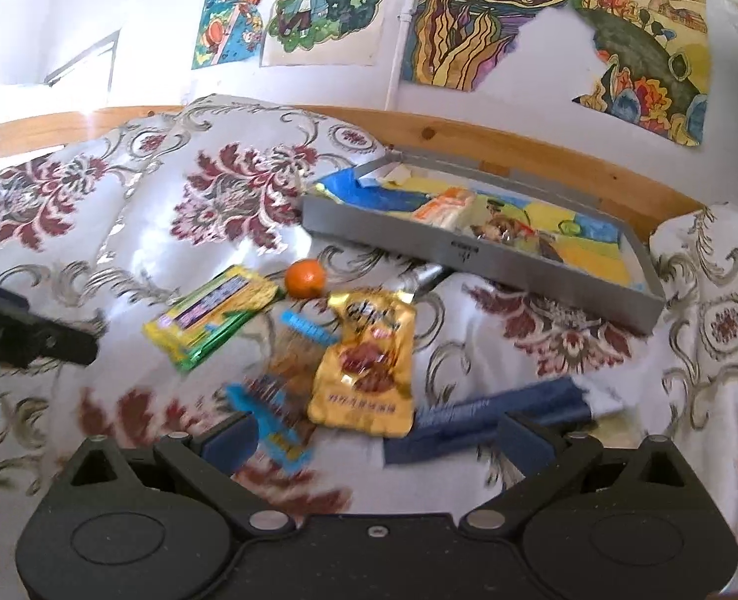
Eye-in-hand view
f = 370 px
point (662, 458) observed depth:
6.1 cm
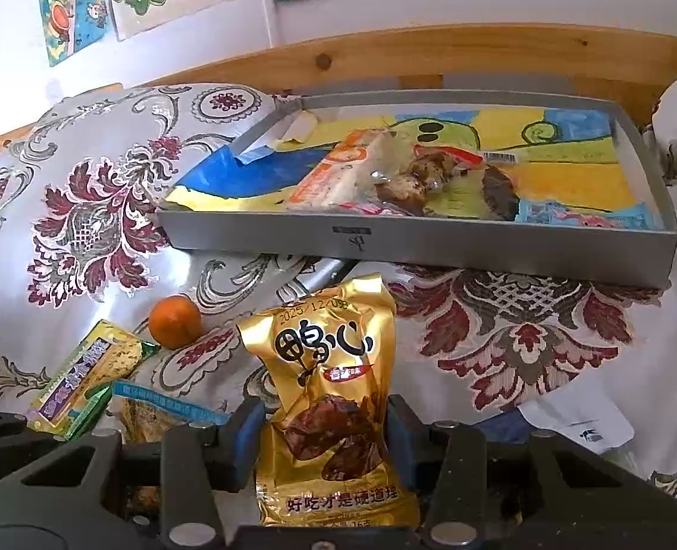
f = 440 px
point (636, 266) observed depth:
19.3 cm
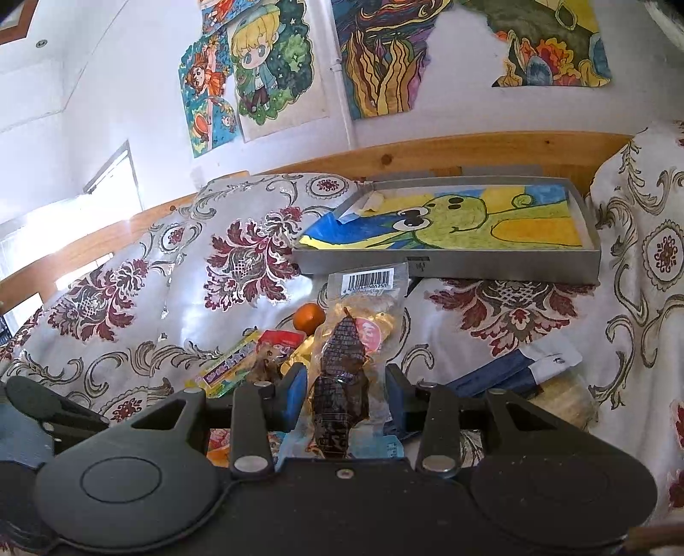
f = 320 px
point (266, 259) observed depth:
42.7 cm
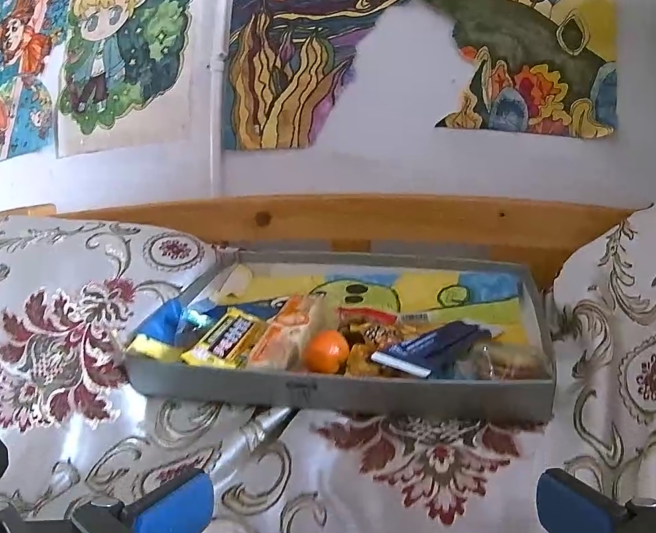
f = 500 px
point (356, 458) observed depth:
31.7 cm
